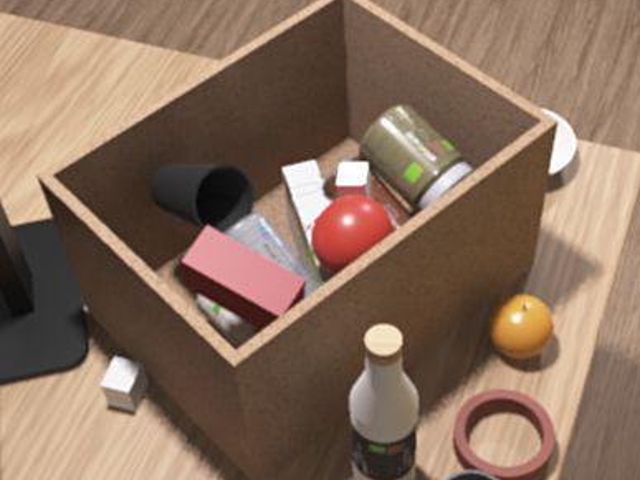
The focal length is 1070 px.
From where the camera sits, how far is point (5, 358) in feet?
3.732

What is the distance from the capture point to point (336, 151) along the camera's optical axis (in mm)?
1319

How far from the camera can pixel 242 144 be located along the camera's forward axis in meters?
1.193

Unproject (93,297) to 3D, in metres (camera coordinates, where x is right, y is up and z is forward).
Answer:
(-0.240, -0.060, 1.123)

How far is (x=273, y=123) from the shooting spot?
1211 mm

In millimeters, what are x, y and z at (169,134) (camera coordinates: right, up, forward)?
(-155, 108, 1100)

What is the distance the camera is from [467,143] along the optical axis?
114.4 centimetres

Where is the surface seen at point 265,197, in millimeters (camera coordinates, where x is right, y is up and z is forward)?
(-65, 50, 1276)

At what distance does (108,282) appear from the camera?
1035 mm

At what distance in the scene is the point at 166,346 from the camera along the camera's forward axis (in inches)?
39.47

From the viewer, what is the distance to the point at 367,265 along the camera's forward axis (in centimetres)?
92.7

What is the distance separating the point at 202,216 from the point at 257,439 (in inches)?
9.95

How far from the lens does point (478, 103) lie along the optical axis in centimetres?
108.9
